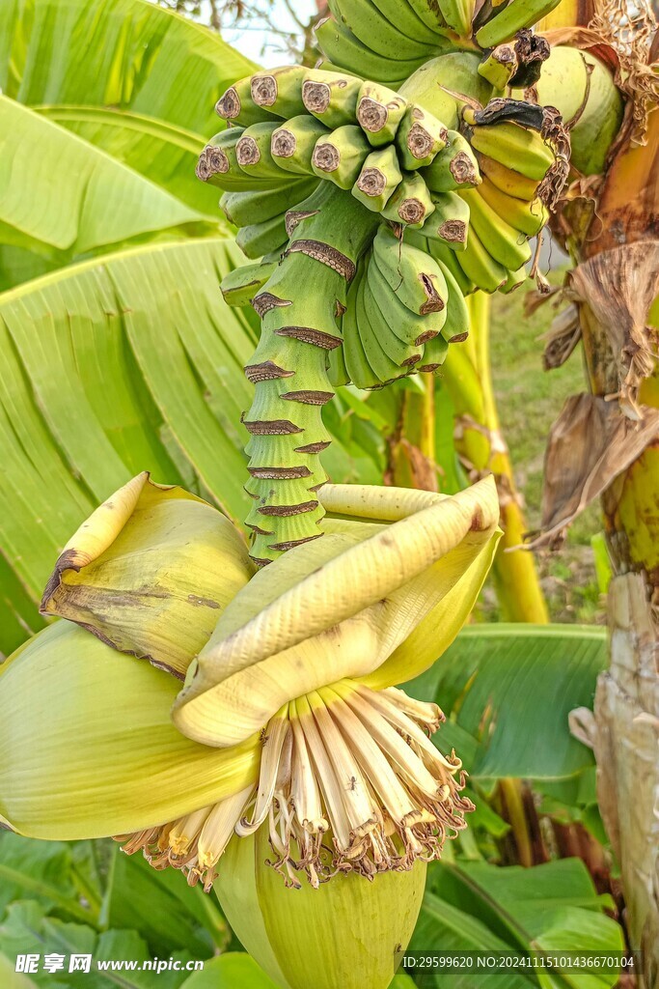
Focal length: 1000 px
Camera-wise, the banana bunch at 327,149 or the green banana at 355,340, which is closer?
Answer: banana bunch
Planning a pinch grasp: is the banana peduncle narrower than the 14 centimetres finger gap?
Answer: yes
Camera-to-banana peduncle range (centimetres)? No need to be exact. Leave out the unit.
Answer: 76
